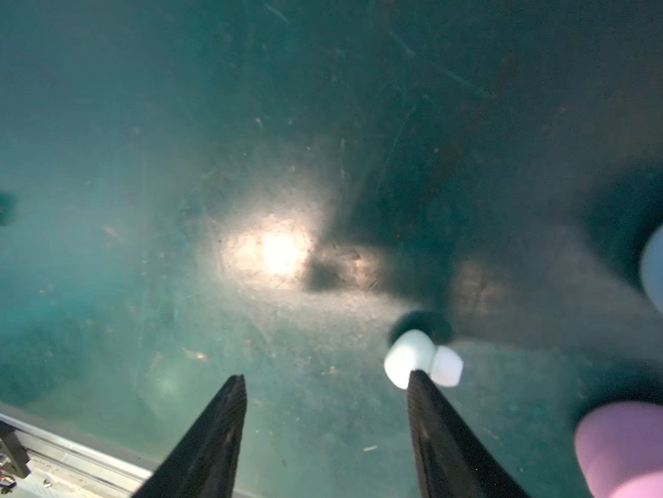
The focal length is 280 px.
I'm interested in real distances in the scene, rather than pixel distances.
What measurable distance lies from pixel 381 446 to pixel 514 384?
0.232 ft

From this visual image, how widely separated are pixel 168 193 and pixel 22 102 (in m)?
0.079

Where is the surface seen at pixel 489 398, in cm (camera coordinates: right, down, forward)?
(6.3, 5.5, 12.0)

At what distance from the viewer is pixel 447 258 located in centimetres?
10.0

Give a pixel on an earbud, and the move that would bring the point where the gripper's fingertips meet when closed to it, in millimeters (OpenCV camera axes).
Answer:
[422, 357], offset (32, -10, 6)

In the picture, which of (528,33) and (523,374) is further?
(523,374)

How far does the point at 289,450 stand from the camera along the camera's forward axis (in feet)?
0.549

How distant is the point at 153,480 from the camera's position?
0.065 m

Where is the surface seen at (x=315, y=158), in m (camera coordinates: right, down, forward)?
(-0.006, -0.030, 0.096)

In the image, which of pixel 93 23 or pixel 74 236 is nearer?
pixel 93 23

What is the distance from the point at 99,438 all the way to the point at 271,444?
0.561ft

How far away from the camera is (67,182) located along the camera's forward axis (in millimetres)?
127

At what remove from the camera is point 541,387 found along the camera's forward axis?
0.367 ft

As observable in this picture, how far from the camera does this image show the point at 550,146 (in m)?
0.080

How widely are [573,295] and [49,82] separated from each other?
214mm

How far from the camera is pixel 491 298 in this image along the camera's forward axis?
0.102m

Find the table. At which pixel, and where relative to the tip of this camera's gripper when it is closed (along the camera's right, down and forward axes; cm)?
[306,129], offset (-0.8, -8.4, -0.4)

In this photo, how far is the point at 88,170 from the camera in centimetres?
12.1
